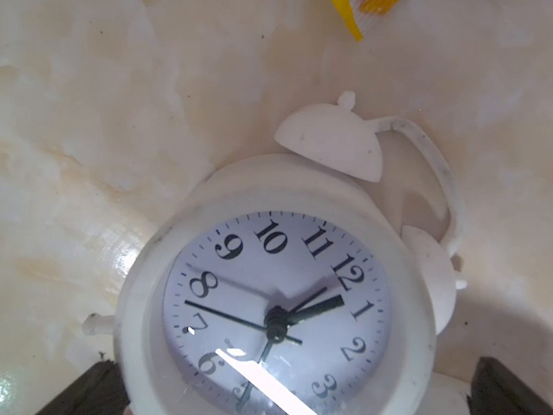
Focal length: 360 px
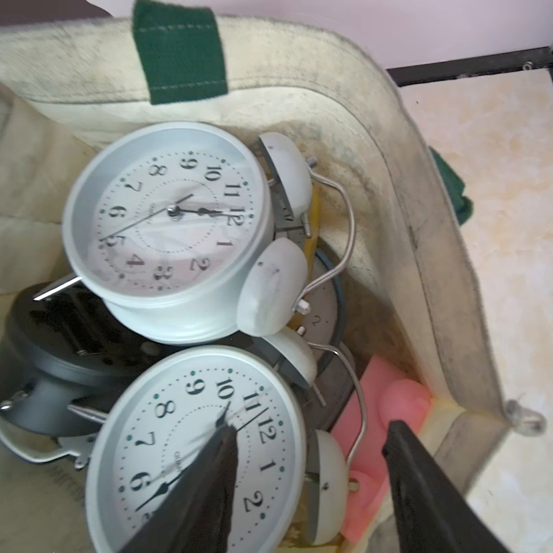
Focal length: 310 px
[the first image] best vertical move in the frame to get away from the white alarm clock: down
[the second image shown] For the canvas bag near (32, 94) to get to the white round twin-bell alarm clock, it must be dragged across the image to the right.
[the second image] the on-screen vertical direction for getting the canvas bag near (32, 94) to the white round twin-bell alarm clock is down
